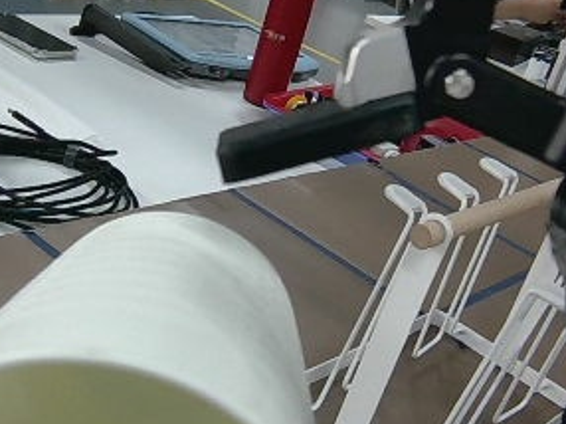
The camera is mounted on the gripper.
Pixel (475, 8) and pixel (422, 367) differ in depth, and the closer of them is pixel (475, 8).
The Euclidean distance from pixel (86, 96) to pixel (475, 8) measures 109.4 cm.
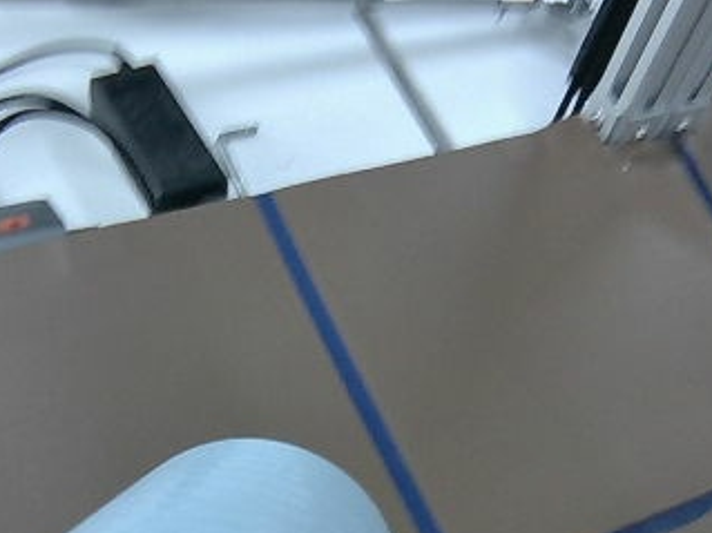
Pixel (610, 146) and pixel (518, 500) differ in depth, and the closer of them is pixel (518, 500).
The Euclidean distance from pixel (364, 105) to pixel (47, 353) measures 32.7 cm.
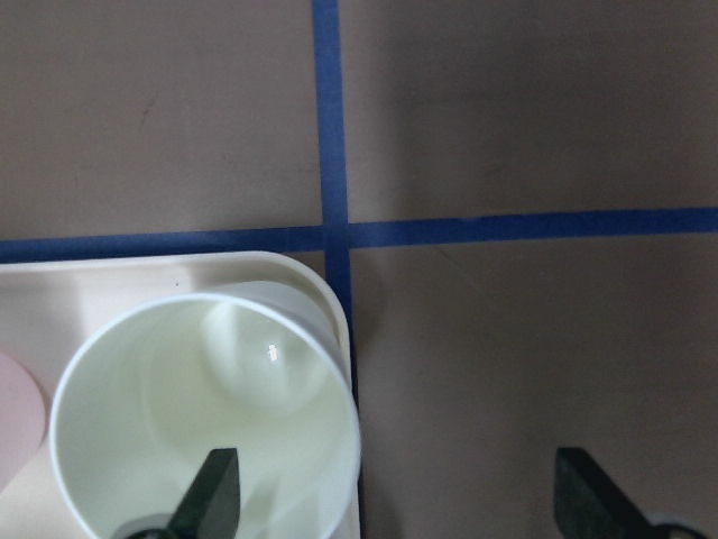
The Euclidean distance from pixel (248, 272) to pixel (386, 368) measures 6.8 cm.
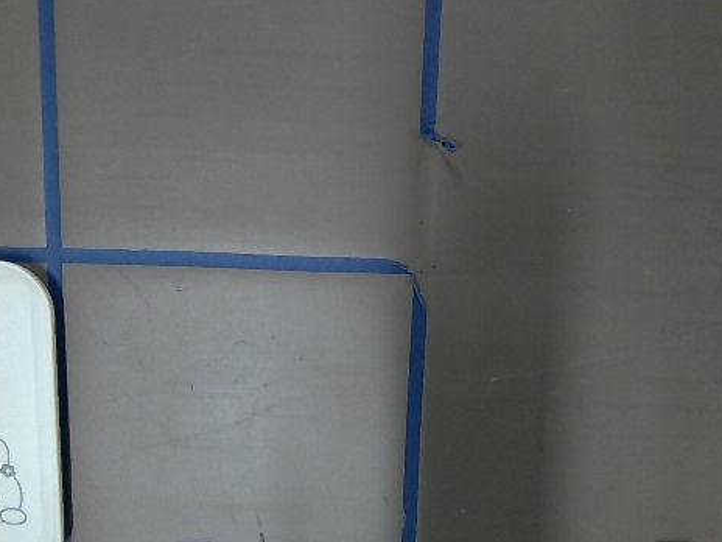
The Euclidean distance from pixel (89, 377) to pixel (170, 285) measures 8.5 cm.
